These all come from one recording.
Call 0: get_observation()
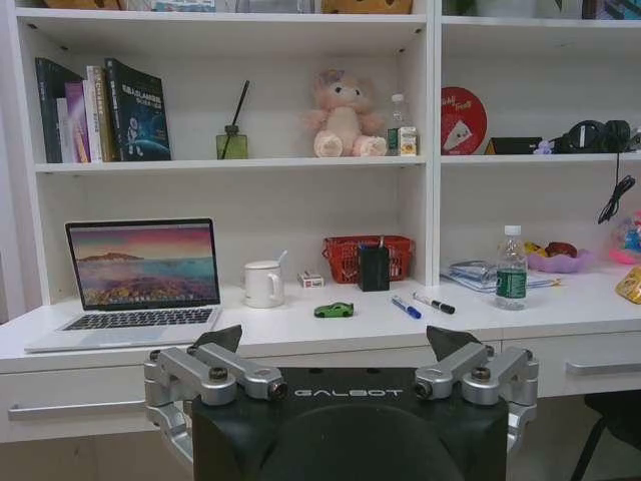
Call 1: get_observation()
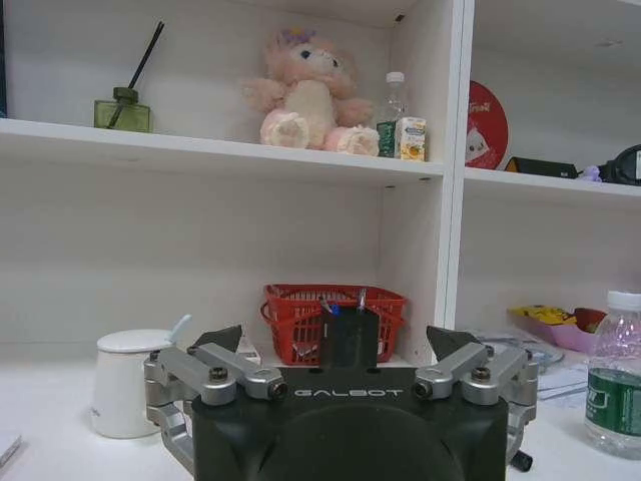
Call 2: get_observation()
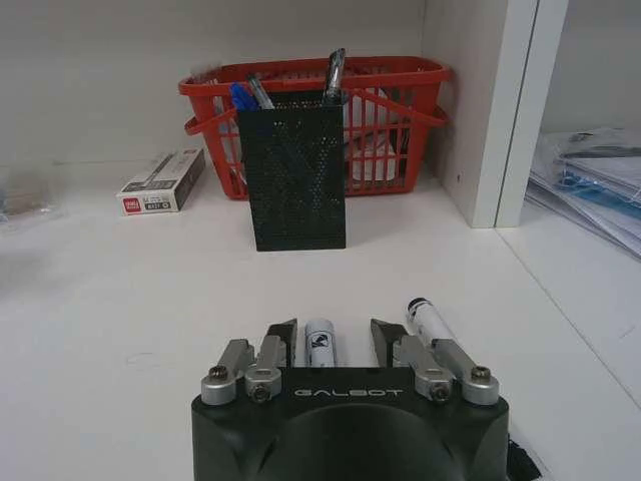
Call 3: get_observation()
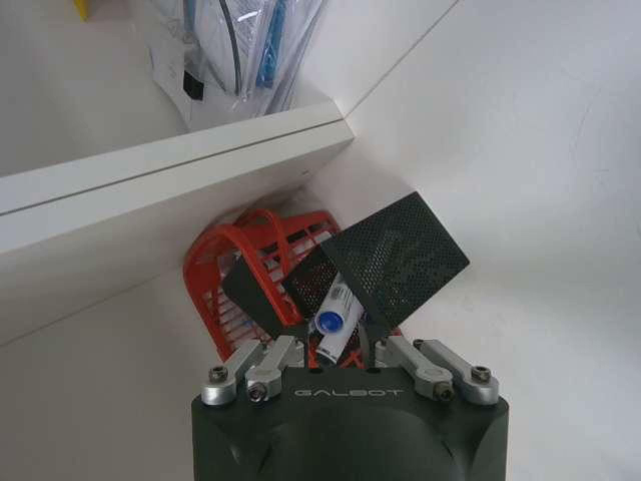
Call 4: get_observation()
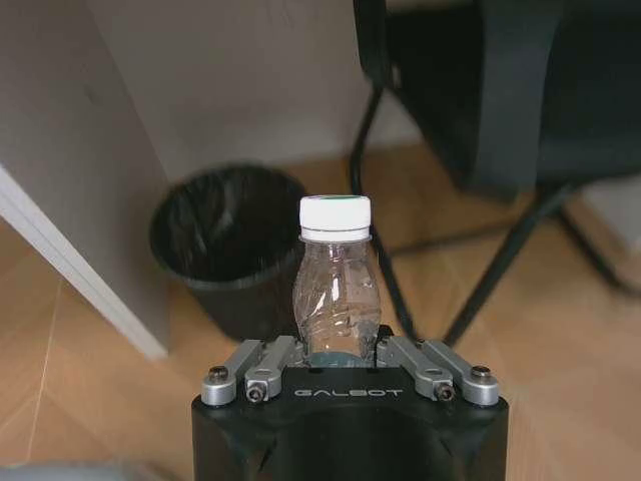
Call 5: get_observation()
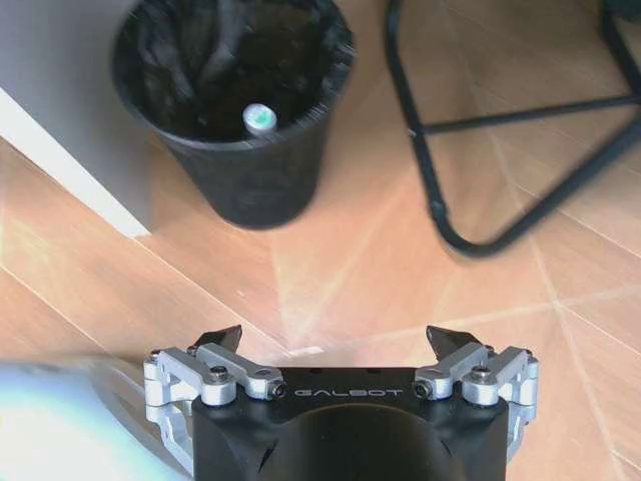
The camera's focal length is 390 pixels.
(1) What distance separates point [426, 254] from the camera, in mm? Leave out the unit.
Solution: 669
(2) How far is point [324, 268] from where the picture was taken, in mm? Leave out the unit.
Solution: 666
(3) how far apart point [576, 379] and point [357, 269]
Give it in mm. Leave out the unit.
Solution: 377
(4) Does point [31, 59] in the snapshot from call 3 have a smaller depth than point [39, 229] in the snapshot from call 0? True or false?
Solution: true
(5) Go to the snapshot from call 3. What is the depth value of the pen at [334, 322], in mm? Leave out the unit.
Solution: 262
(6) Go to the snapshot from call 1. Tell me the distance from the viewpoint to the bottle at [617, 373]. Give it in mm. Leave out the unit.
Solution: 423
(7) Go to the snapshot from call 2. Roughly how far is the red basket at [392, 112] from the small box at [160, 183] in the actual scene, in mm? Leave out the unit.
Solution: 239
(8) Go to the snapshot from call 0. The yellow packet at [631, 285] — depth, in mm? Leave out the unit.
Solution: 880
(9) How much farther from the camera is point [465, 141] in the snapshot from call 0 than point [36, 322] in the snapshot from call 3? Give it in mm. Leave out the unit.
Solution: 840
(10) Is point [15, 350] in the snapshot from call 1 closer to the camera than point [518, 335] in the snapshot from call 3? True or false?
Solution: false
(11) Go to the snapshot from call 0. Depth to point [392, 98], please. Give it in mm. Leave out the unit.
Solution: 1097
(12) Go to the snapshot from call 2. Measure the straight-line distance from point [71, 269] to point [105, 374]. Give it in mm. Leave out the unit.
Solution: 132
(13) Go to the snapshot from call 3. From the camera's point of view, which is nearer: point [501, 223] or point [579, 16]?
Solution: point [579, 16]
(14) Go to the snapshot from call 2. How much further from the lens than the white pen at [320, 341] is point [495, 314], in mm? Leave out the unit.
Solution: 32
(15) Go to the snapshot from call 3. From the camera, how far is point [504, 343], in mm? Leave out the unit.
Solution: 308
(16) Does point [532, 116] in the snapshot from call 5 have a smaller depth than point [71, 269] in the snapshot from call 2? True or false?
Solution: false
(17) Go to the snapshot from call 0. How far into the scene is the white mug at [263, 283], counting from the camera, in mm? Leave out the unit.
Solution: 886
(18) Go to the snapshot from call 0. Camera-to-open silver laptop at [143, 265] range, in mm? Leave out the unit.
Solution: 840
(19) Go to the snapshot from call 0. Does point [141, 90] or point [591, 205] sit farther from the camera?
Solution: point [591, 205]
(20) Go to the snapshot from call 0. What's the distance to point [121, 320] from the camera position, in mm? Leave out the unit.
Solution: 804
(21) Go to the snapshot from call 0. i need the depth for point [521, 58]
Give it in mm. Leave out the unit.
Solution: 1237
